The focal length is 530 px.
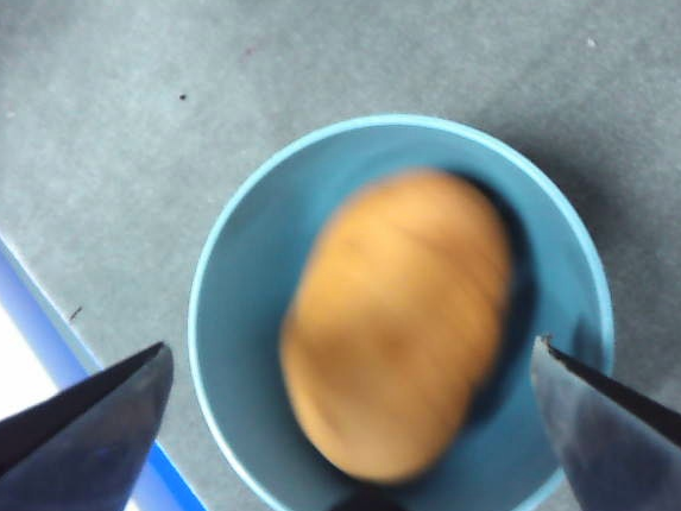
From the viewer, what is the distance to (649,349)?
176 millimetres

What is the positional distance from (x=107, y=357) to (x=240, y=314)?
0.102m

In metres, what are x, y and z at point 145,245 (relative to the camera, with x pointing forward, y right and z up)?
(0.243, -0.087, 0.005)

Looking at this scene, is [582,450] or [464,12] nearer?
[582,450]

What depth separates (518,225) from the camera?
164mm

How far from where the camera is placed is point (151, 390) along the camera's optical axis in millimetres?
98

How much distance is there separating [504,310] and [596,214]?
0.053 metres

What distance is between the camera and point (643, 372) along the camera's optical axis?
176 mm

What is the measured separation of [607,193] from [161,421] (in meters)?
0.161

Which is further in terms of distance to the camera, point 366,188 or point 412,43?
point 412,43

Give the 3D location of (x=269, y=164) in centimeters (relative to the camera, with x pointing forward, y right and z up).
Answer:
(16.1, -2.1, 2.7)

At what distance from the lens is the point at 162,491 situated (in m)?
0.078

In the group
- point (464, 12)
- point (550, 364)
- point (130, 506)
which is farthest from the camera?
point (464, 12)

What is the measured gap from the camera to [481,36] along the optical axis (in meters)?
0.200

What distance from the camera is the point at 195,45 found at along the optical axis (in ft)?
0.792

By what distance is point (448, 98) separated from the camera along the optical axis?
0.666 feet

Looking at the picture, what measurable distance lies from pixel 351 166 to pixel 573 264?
7.2cm

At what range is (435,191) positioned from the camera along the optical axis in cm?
16.0

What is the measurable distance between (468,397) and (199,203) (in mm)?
160

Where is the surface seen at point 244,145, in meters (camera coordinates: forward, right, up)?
(0.230, -0.041, 0.047)

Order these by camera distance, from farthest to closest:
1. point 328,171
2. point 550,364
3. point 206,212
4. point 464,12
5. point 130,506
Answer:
point 206,212 → point 464,12 → point 328,171 → point 550,364 → point 130,506

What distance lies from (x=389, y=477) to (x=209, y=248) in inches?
3.30

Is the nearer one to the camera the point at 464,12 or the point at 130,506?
the point at 130,506
